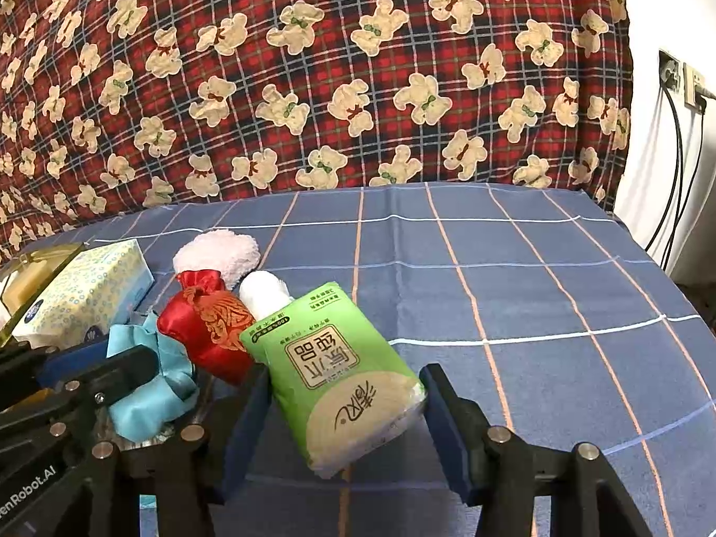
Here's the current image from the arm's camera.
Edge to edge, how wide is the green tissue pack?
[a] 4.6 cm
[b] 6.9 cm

[a]

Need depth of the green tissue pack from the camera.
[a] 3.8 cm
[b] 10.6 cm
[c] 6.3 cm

[b]

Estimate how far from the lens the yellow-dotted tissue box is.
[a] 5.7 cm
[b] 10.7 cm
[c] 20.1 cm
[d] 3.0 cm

[c]

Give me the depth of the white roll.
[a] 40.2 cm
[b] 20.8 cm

[b]

